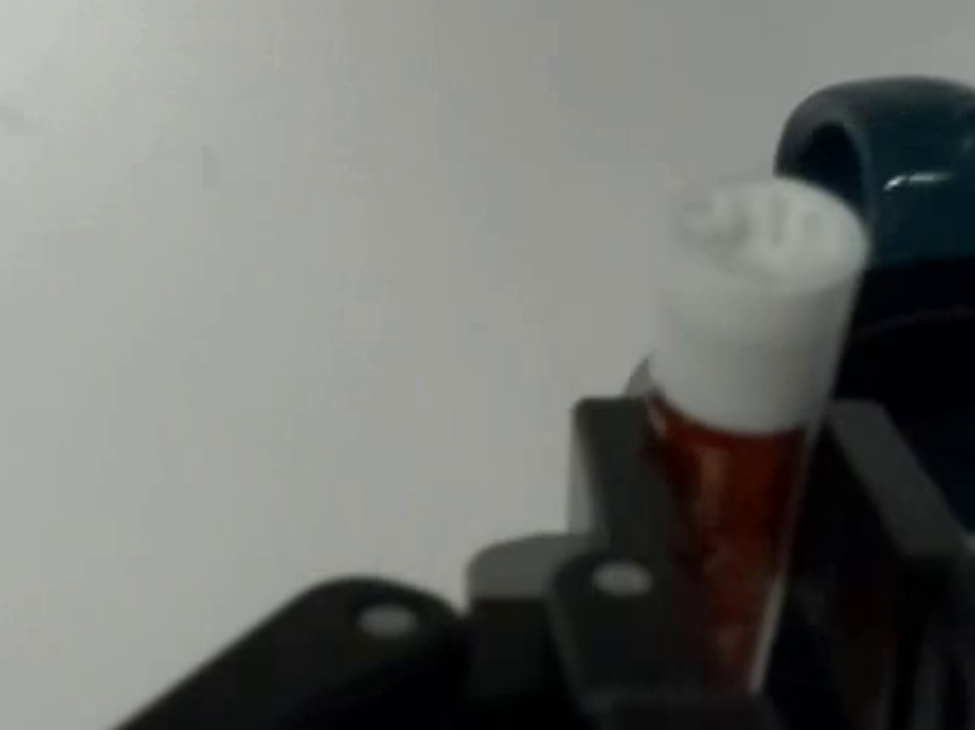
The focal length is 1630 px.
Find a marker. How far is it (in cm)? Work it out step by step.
Location: (766, 248)
Endpoints: (648, 403), (806, 443)
Size in the image = sqrt((806 - 648)^2 + (443 - 403)^2) = 163 px
Physical size ≈ 1.5 cm
Distance = focal length * physical size / size in the image = 1630 * 1.5 / 163 = 15.0 cm
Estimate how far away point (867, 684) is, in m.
0.14
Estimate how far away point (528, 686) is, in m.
0.12
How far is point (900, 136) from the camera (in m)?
0.26
